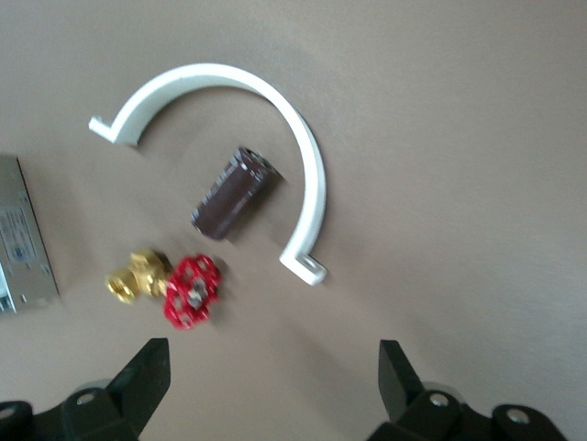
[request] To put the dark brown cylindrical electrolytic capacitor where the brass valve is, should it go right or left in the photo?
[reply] Left.
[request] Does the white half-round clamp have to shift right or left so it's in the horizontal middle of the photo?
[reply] Right.
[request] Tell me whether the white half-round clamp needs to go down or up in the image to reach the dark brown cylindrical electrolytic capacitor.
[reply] Down.
